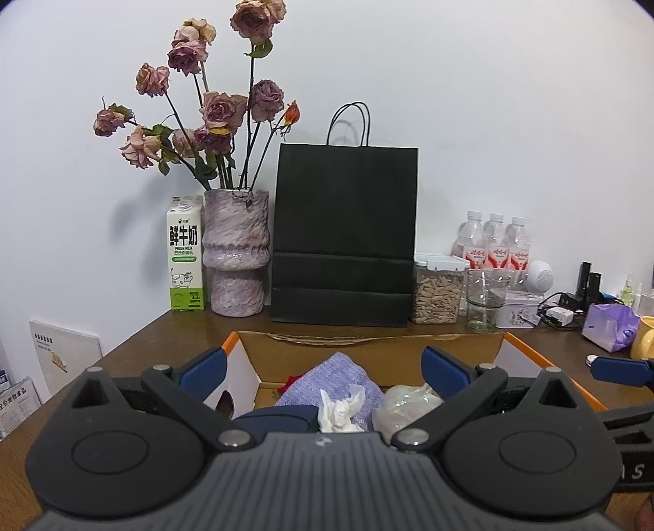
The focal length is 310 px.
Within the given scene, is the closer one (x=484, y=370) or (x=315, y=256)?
(x=484, y=370)

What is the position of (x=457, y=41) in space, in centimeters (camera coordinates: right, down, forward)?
(32.5, -57.1, 53.8)

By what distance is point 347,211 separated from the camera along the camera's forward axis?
0.536 m

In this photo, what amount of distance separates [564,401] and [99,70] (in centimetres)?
109.6

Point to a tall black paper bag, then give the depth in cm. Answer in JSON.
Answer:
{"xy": [346, 233], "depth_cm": 54.1}

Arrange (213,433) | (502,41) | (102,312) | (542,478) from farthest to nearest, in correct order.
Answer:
(102,312) > (502,41) > (213,433) > (542,478)

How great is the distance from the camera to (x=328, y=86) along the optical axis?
0.581 m

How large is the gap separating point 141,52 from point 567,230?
1255 mm

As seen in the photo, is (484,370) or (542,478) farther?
(484,370)

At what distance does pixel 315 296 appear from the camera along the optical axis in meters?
0.557

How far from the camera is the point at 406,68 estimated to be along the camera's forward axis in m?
0.564

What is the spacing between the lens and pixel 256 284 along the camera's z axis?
0.587 meters

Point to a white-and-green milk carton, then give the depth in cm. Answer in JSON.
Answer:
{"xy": [186, 253], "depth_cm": 56.9}

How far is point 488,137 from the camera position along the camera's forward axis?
59.0cm

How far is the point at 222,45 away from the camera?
0.558 m

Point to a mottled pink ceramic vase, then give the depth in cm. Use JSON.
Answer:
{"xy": [236, 253], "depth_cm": 54.0}

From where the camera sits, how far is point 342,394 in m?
0.281

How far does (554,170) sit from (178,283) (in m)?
0.942

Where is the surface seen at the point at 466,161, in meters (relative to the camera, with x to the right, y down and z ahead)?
(0.319, -0.252, 0.606)

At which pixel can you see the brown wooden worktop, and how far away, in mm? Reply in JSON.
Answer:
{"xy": [171, 326], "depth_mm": 503}

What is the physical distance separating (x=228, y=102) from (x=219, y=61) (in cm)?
31.2
